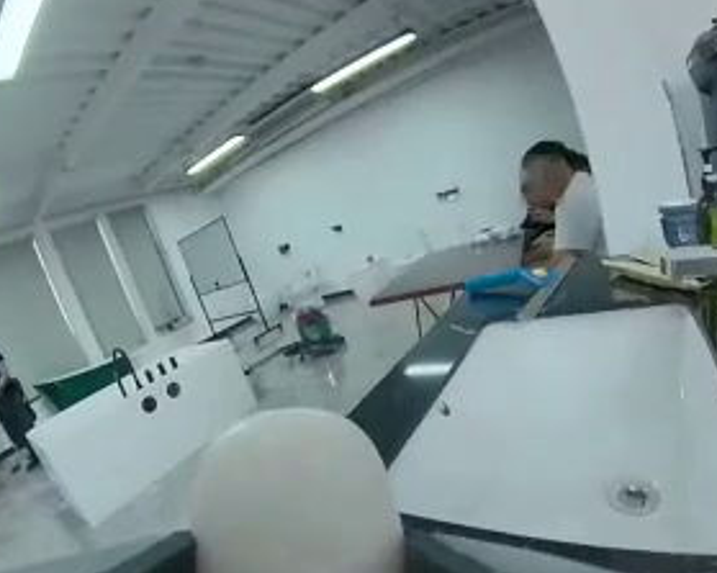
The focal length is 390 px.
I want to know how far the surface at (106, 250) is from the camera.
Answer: ~4.73 m
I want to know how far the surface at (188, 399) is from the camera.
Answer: ~2.45 m
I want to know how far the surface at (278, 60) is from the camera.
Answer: ~3.82 m
